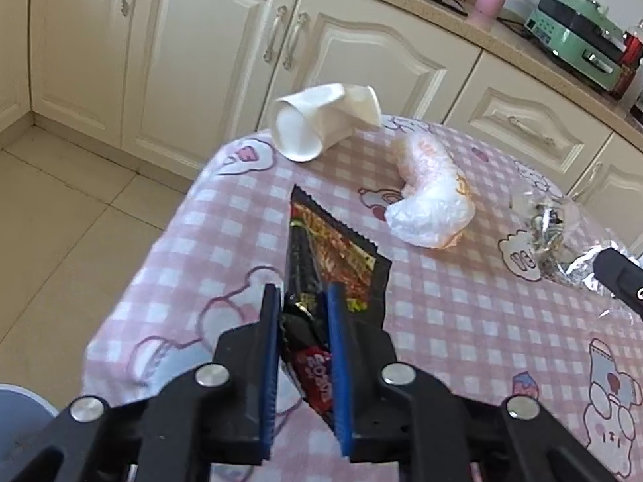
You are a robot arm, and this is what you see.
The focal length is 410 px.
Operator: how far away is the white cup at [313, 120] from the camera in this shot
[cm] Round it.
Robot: Roughly 30 cm.
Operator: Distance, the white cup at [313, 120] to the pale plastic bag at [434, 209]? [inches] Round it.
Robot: Roughly 4 in.
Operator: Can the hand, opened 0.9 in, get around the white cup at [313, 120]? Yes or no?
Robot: No.
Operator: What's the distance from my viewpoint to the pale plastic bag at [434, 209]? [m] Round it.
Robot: Roughly 0.29 m.
